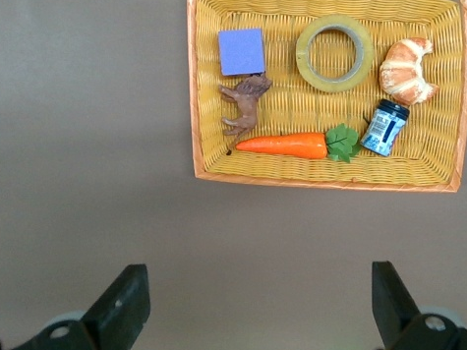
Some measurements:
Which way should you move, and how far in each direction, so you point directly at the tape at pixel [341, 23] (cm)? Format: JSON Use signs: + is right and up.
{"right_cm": 9, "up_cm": 17}

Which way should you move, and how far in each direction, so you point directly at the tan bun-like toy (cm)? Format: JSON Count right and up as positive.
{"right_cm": 18, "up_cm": 9}

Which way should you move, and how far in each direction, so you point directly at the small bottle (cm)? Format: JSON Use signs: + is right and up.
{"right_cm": 17, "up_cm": 3}

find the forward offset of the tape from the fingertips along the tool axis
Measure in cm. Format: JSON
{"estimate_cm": 39}

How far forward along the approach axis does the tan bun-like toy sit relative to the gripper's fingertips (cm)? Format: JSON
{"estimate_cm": 39}

